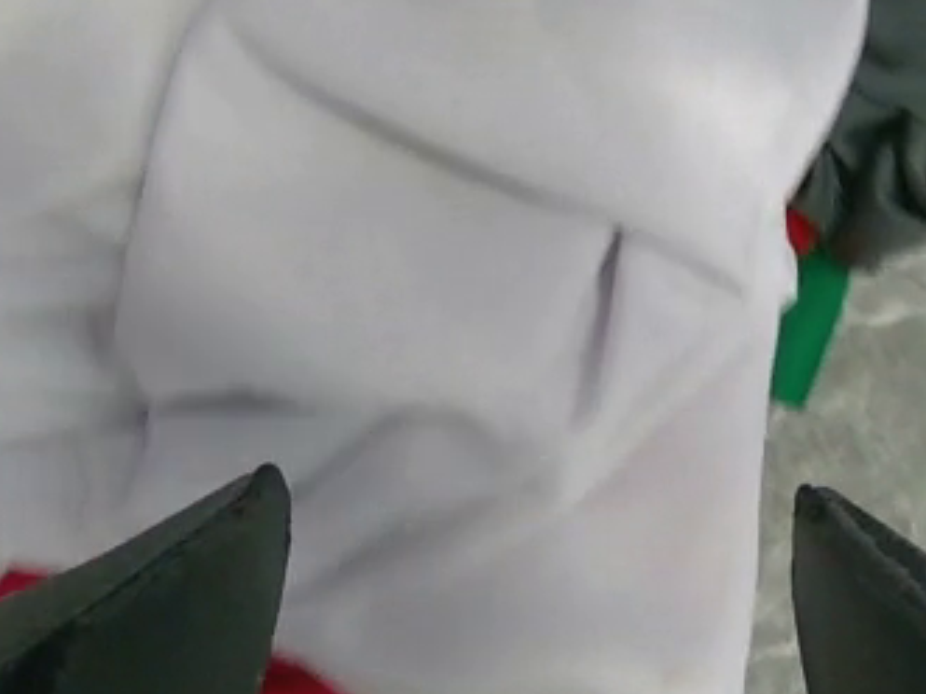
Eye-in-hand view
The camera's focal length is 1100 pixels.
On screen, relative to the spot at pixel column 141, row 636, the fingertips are higher.
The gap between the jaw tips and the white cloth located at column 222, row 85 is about 9.7 cm.
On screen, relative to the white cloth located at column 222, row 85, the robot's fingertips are lower.
